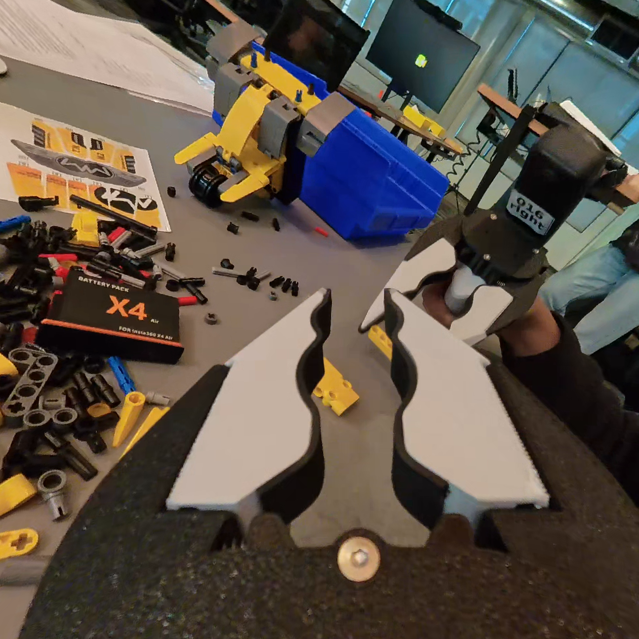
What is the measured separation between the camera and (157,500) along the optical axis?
66mm

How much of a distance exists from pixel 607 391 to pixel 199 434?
1.331 feet

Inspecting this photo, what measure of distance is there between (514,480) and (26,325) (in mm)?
204

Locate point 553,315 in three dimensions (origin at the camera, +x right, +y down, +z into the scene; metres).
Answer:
(0.230, -0.004, 0.325)

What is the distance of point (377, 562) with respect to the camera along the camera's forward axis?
5.0 centimetres

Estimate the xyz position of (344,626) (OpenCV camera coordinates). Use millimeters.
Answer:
(4, 39, 44)

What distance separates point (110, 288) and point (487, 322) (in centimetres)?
23.2

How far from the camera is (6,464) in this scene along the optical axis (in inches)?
5.21

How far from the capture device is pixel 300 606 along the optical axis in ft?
0.153

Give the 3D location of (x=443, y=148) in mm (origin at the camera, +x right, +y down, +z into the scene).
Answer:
(1490, -2004, 4135)

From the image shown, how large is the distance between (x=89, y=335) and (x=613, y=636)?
19.3 centimetres

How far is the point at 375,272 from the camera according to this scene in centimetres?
41.3

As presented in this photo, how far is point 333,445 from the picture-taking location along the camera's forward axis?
20.6cm

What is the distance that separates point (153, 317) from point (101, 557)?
0.503ft

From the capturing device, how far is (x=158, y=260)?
254 millimetres

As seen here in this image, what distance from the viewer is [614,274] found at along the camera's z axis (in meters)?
1.469

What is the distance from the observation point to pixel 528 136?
1.377 metres
